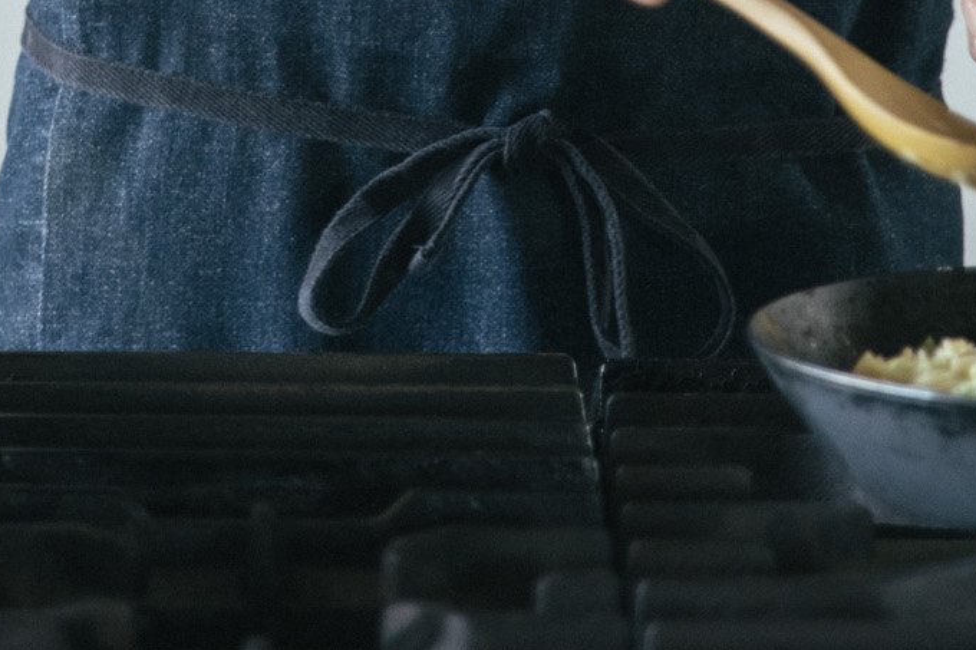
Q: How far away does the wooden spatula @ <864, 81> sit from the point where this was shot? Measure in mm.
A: It's roughly 1256 mm from the lens.
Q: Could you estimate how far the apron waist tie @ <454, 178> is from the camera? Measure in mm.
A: 1557 mm or so.
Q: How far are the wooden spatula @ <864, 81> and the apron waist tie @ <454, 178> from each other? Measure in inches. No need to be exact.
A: I'd say 13 in.
